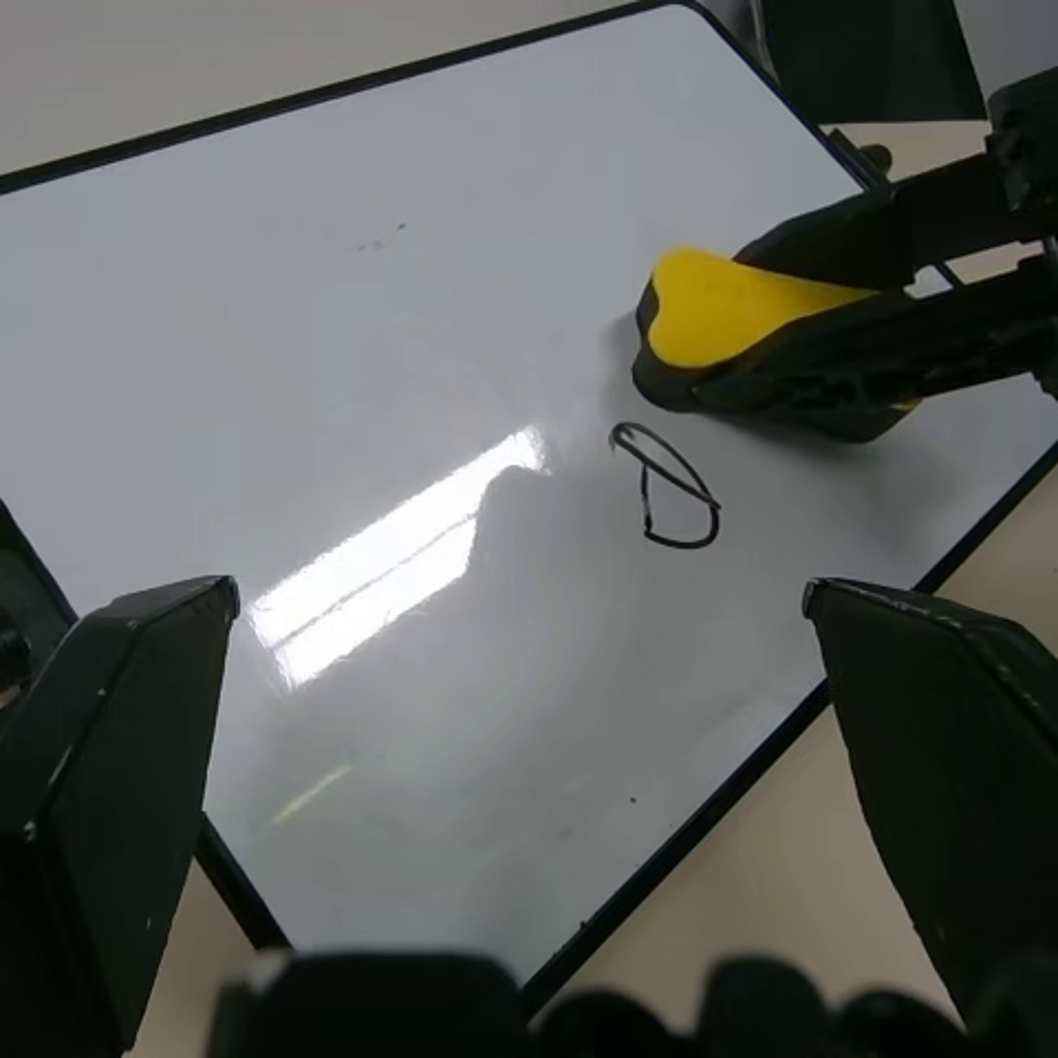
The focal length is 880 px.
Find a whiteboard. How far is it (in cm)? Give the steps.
Pixel: (309, 351)
Edge pixels: (190, 134), (748, 753)
Size in pixels = √((748 − 190)² + (753 − 134)²) = 833 px
True size ≈ 19.5 cm
Distance = focal length × true size / size in pixels = 880 × 19.5 / 833 = 20.6 cm
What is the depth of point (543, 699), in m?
0.180
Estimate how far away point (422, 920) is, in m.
0.155
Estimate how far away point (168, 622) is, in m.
0.083
